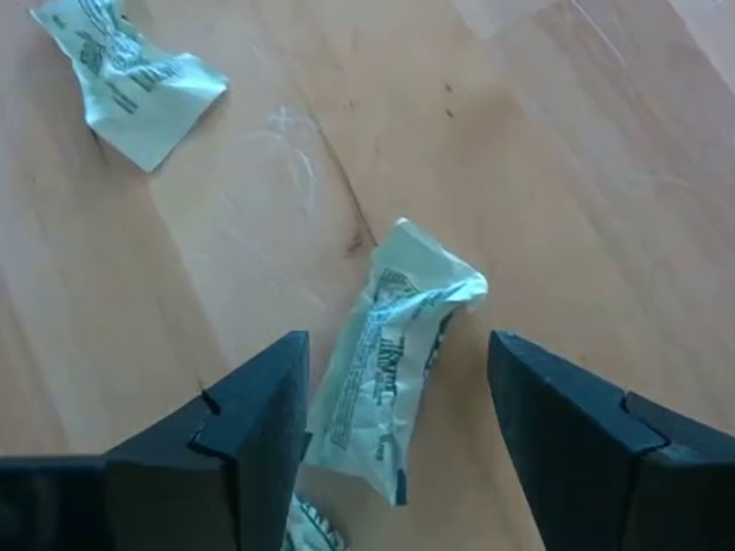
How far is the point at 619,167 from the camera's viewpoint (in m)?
0.113

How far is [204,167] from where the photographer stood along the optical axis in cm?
12.4

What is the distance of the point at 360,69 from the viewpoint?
12.3cm

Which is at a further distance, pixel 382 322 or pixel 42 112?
pixel 42 112

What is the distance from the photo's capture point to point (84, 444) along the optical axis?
0.388 feet

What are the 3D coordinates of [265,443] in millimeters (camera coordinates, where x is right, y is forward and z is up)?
(-15, 75, -25)

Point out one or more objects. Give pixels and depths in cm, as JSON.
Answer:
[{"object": "desk", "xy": [611, 184], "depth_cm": 11.3}, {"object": "packet", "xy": [395, 360], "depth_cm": 10.7}]

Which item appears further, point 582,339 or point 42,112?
point 42,112

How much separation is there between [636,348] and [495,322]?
30 millimetres

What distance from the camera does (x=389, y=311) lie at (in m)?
0.108

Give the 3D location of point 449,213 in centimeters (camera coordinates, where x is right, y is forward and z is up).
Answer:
(1.9, 11.6, 1.4)

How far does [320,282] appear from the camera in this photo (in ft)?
0.385

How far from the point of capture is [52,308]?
0.406 ft

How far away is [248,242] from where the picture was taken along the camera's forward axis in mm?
120

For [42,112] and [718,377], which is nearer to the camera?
[718,377]

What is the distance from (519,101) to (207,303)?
8.8 centimetres

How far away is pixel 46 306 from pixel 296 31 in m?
0.094
